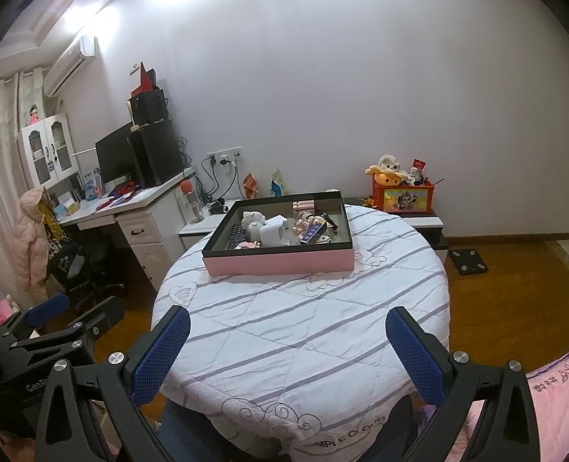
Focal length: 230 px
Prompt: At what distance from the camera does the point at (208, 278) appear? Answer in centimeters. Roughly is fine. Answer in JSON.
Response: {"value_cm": 44}

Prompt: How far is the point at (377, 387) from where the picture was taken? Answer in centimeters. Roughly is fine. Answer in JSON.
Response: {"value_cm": 21}

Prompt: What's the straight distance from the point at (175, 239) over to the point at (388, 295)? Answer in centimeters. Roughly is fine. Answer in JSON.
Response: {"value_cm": 125}

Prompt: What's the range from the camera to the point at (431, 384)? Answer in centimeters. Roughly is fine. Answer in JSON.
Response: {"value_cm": 6}

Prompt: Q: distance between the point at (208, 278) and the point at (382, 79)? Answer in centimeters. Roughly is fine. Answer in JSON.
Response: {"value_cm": 132}

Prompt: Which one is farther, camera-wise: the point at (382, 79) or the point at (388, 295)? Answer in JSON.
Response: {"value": "point at (382, 79)"}

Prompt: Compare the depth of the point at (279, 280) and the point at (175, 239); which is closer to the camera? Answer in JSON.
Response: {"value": "point at (279, 280)"}

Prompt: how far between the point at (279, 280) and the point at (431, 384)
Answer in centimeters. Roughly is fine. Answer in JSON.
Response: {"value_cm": 36}

